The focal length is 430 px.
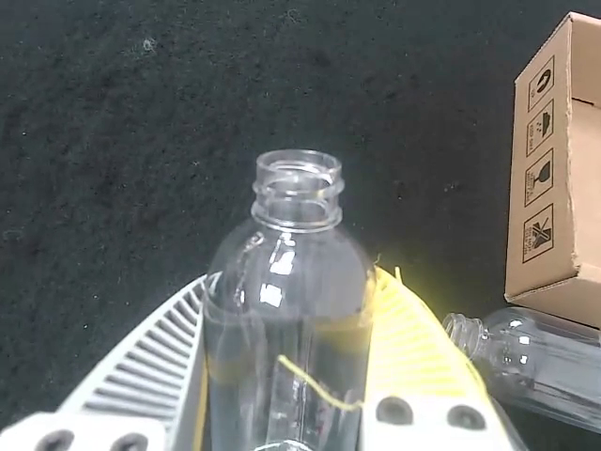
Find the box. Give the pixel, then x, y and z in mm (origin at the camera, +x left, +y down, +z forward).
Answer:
[554,160], at (-124, -28, 201)

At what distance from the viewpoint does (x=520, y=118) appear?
0.249m

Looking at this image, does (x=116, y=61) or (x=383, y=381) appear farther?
(x=116, y=61)

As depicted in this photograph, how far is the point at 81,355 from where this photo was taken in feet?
0.598

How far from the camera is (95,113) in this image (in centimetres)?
22.9

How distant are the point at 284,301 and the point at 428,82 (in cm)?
21.8

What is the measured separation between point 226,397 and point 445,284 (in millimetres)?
143

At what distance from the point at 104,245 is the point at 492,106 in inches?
9.17

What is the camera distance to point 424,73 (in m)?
0.269

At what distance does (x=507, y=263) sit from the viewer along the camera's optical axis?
0.713 ft

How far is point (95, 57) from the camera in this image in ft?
0.806

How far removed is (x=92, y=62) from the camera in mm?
244

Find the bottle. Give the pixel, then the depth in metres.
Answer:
(286, 311), 0.094 metres

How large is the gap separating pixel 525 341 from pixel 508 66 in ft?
0.613

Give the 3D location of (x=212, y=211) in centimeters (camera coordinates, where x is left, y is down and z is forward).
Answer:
(3.8, -0.4, 21.4)

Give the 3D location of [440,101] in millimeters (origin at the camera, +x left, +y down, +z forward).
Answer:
(-92, -72, 260)

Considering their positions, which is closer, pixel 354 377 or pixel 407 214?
pixel 354 377

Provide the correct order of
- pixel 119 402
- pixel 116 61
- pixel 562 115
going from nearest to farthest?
1. pixel 119 402
2. pixel 562 115
3. pixel 116 61

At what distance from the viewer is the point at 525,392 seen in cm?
17.0
